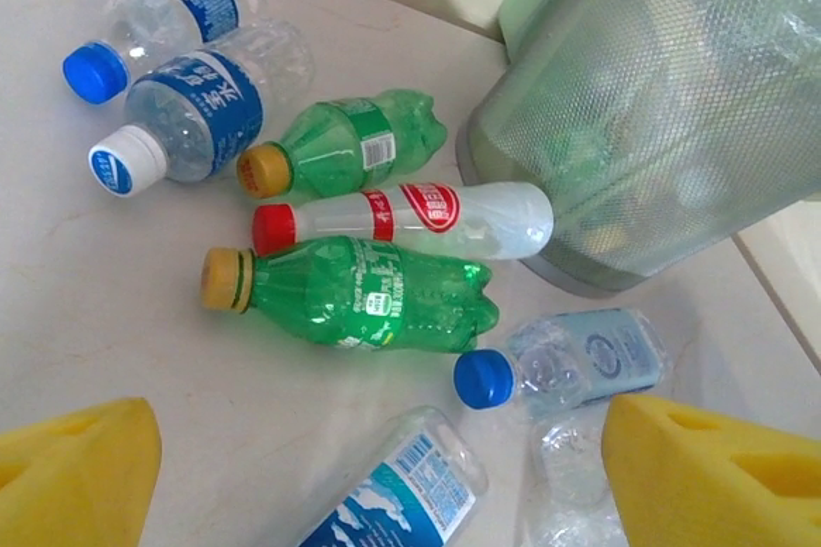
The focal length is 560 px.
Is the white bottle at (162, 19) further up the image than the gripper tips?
Yes.
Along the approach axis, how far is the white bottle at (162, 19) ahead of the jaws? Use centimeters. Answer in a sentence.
The approach-axis offset between the TCP and the white bottle at (162, 19) is 26.9 cm.
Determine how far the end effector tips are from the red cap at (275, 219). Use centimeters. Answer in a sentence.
The red cap at (275, 219) lies roughly 22.3 cm from the fingertips.
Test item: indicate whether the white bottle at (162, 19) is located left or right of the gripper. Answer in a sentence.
Relative to the end effector, the white bottle at (162, 19) falls on the left.
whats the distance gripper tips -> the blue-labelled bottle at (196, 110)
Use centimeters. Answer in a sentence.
Right now, the blue-labelled bottle at (196, 110) is 22.6 cm from the gripper tips.
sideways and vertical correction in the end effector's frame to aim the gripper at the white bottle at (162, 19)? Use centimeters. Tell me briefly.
It's 12.5 cm to the left and 3.8 cm up.
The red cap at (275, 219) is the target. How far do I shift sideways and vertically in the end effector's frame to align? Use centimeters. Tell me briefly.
You'd move 5.6 cm to the left and 6.1 cm down.
